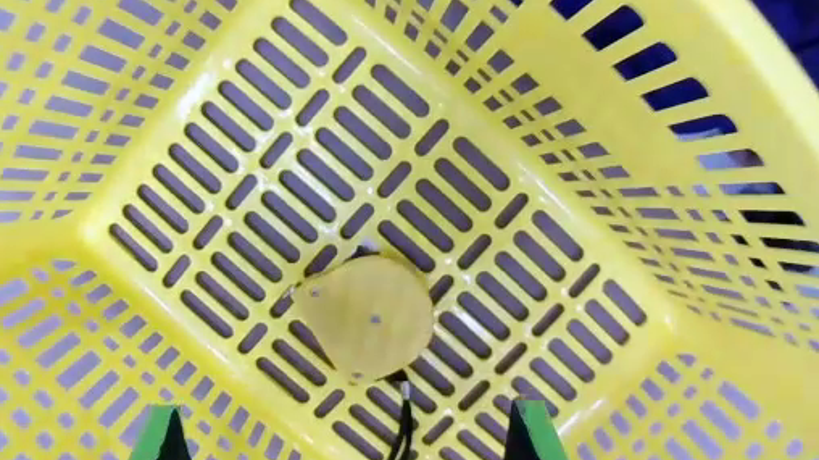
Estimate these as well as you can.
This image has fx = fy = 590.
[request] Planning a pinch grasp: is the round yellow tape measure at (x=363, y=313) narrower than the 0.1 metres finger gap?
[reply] yes
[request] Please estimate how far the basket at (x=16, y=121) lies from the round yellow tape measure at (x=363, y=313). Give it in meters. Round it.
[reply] approximately 0.17 metres
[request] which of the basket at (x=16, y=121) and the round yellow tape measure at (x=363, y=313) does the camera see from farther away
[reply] the round yellow tape measure
